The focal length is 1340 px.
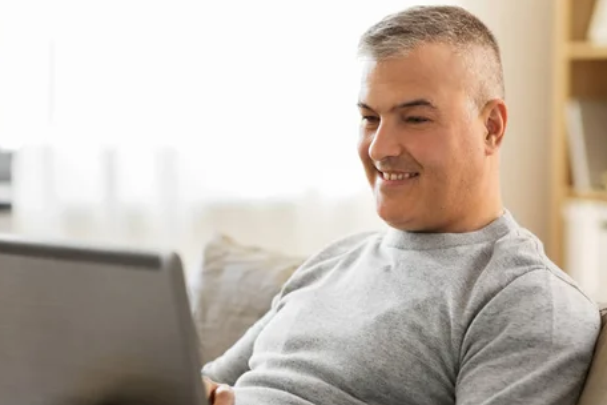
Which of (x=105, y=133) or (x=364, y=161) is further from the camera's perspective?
(x=105, y=133)

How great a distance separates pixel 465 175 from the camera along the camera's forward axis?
1.82 m

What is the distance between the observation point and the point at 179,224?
3.56 meters

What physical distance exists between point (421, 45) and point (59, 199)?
72.8 inches

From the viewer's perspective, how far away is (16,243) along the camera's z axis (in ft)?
4.78

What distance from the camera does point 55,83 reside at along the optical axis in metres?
3.46

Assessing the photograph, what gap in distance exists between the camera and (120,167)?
351cm

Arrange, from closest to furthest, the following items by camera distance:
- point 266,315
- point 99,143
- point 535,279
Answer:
point 535,279 < point 266,315 < point 99,143

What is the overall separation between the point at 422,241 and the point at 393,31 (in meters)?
0.29

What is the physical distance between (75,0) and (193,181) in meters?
0.57

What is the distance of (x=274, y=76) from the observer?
12.0 ft

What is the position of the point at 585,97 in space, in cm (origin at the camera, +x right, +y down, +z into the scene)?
(82, -31, 394)

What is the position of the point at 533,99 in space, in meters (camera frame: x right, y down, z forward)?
(0.70, -0.31, 4.09)

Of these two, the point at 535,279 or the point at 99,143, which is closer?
the point at 535,279

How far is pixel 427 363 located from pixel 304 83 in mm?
2076

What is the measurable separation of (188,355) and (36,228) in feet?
7.13

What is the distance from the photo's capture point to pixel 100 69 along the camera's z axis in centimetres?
349

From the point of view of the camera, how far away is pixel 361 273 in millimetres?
1886

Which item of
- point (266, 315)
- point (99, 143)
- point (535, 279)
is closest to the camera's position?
point (535, 279)

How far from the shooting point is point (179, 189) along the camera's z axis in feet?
11.7

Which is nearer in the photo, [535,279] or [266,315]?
[535,279]

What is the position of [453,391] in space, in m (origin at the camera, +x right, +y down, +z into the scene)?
(0.19, 0.24, 1.69)

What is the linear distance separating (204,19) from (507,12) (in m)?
0.98
